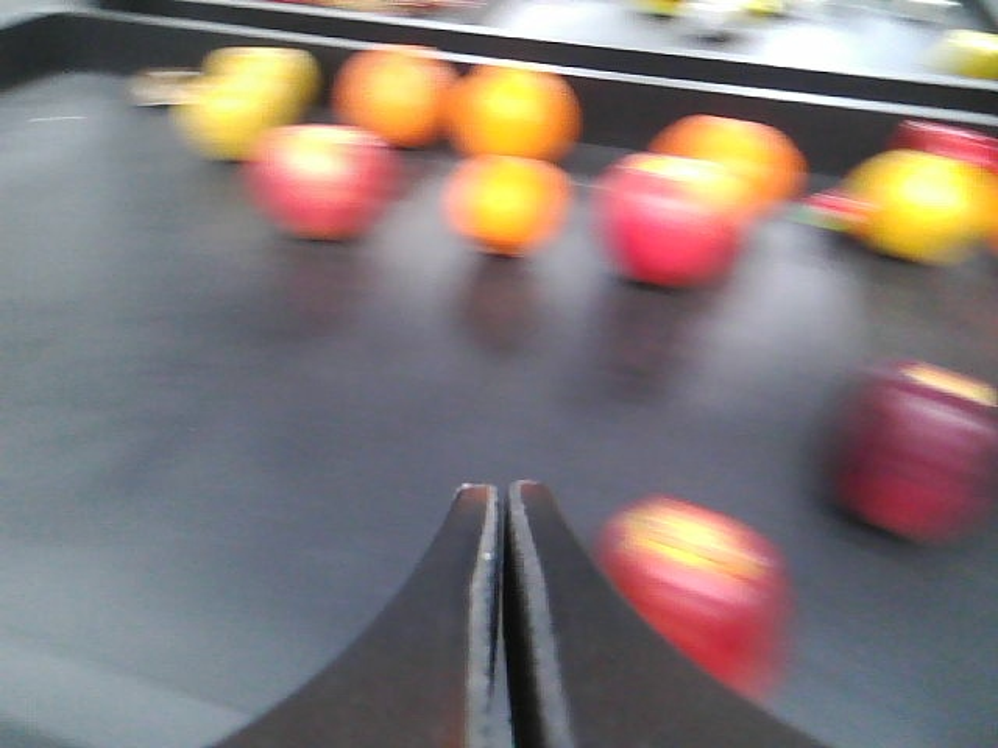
Operator: How far does the red apple seen at (320, 179) extend at its longest?
Robot: My estimate is 13.7 centimetres.
Operator: From this photo, how wide is the red apple seen at (320, 179)?
Robot: Just about 8.9 centimetres.
